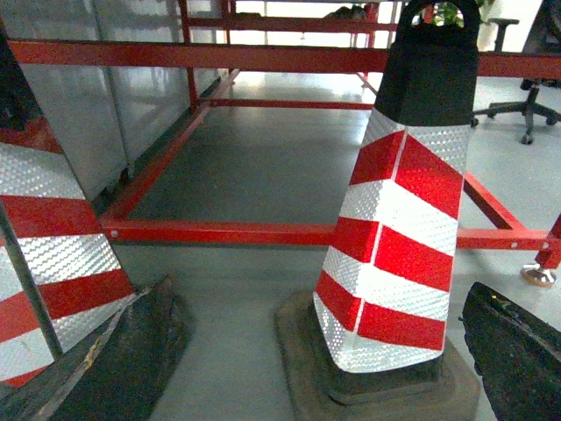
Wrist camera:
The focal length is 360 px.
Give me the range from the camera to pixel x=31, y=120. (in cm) 47.9cm
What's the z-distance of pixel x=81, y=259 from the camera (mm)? 546mm
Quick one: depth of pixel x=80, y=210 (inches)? 21.3in
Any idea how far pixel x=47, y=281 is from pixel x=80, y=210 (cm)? 11.2cm
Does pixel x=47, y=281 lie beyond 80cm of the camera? no
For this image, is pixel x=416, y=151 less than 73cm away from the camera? yes
